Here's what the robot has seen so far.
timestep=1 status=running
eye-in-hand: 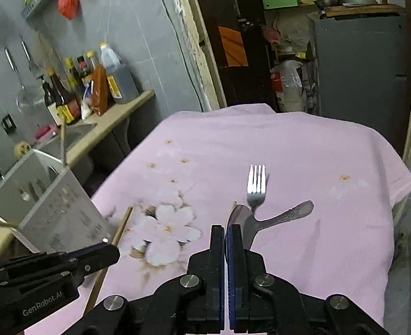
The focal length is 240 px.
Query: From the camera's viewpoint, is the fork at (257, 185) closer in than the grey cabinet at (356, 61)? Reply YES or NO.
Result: YES
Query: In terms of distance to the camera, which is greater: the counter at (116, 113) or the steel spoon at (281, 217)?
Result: counter
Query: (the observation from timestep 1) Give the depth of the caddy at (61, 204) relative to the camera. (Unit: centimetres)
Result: 26
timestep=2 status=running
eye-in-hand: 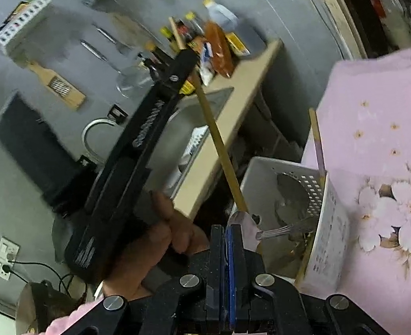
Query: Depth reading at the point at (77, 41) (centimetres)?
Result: 79
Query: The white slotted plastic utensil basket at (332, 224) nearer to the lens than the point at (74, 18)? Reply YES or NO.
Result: YES
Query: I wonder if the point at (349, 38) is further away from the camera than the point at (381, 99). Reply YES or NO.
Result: YES
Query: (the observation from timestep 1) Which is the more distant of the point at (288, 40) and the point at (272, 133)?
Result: point at (288, 40)
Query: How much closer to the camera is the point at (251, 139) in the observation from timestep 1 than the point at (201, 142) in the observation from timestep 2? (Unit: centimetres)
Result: 25
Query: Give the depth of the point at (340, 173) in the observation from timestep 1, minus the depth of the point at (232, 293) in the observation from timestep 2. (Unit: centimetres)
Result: 24
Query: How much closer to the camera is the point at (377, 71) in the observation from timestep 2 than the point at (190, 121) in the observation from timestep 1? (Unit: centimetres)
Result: 16
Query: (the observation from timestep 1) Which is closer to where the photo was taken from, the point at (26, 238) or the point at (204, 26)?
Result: point at (26, 238)
